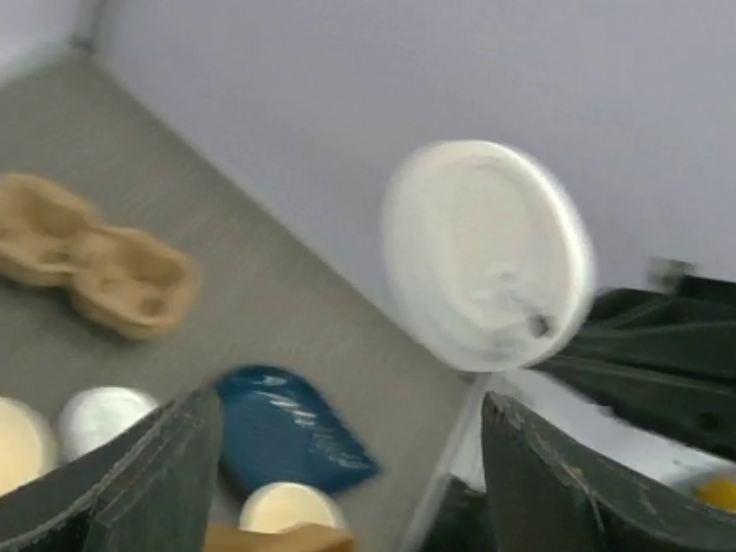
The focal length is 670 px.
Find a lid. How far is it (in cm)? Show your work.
Position in the image: (488, 248)
Edge pixels: (489, 143), (489, 371)
Size in the image = 371 − 143 = 228 px
Real size ≈ 8.2 cm
Distance from the camera = focal length × real size / size in the image = 670 × 8.2 / 228 = 24.1 cm
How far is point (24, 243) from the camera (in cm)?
66.0
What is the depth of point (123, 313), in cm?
63.2
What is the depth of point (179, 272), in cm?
69.7
